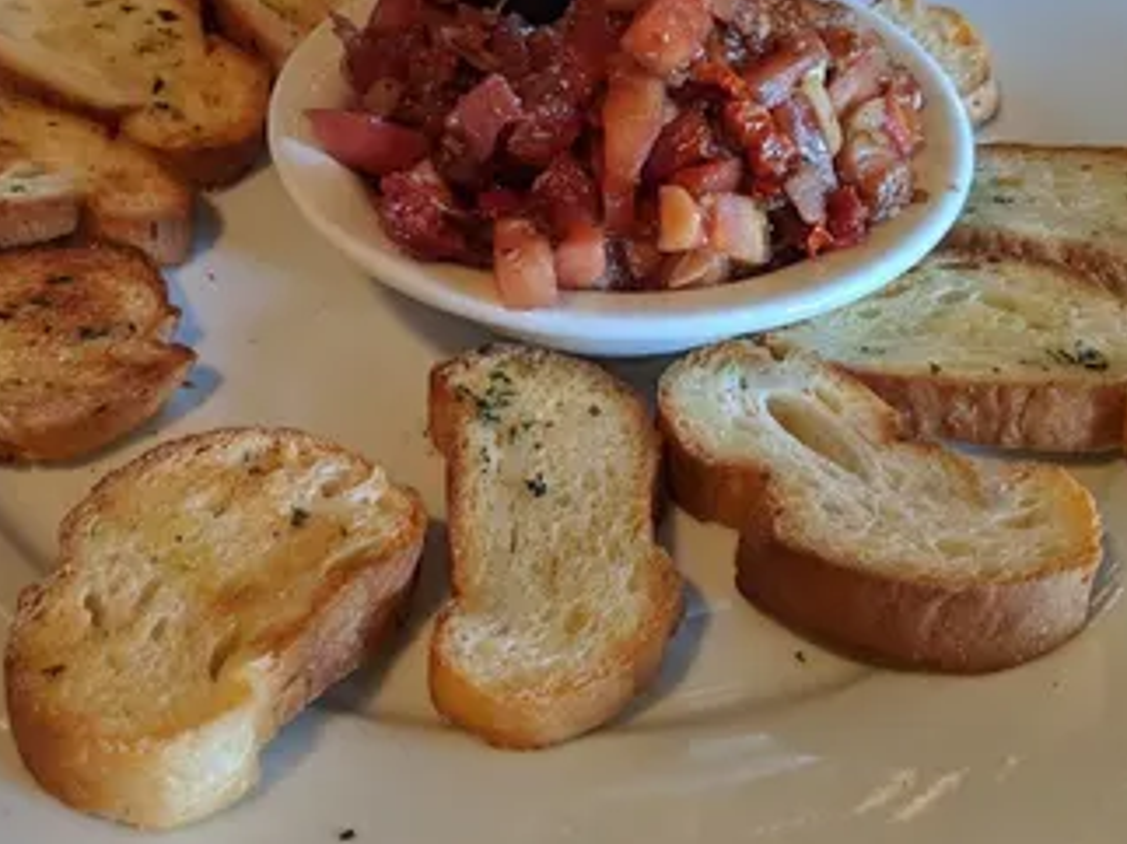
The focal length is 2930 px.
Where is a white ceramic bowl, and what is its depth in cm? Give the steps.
Location: (624, 313)
Edge pixels: (295, 201), (932, 243)
Size in the image = sqrt((932 - 295)^2 + (243 - 201)^2) = 638 px
Physical size ≈ 10.2 cm
Distance from the camera = focal length * physical size / size in the image = 2930 * 10.2 / 638 = 46.8 cm
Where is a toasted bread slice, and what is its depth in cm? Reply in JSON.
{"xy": [1051, 365], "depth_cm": 46.6}
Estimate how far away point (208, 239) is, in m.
0.515
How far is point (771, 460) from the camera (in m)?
0.446
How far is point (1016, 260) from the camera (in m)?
0.495
